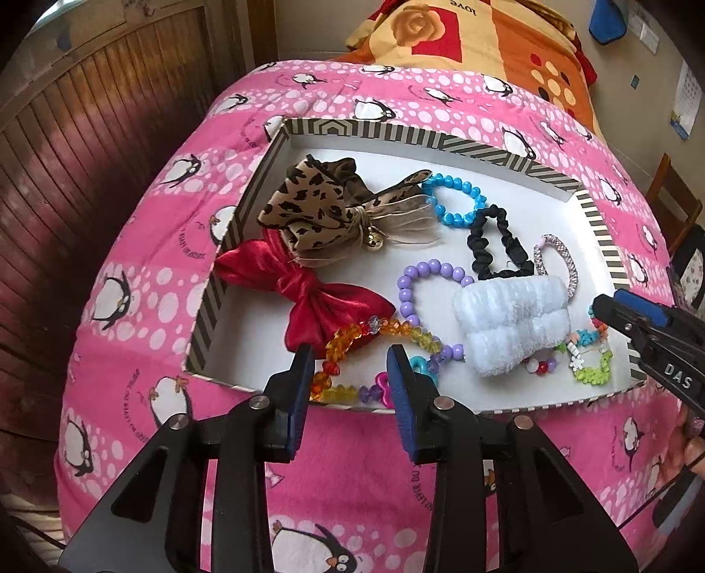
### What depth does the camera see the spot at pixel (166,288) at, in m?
Somewhere near 0.165 metres.

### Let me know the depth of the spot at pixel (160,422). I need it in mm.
Roughly 127 millimetres.

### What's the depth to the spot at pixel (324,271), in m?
It's about 0.176 metres away.

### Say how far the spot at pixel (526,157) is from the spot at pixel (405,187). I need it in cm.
Straight line: 23.0 centimetres.

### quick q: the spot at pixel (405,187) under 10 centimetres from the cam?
no

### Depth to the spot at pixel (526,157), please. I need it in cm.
26.6 centimetres or so.

